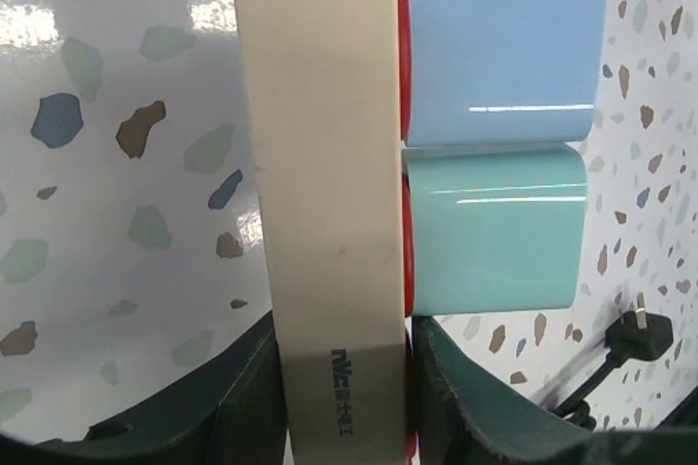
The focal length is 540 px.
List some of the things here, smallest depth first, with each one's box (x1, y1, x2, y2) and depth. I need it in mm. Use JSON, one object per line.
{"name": "mint green cylinder", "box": [406, 146, 586, 315], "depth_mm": 127}
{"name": "black power plug", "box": [553, 294, 673, 429], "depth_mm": 358}

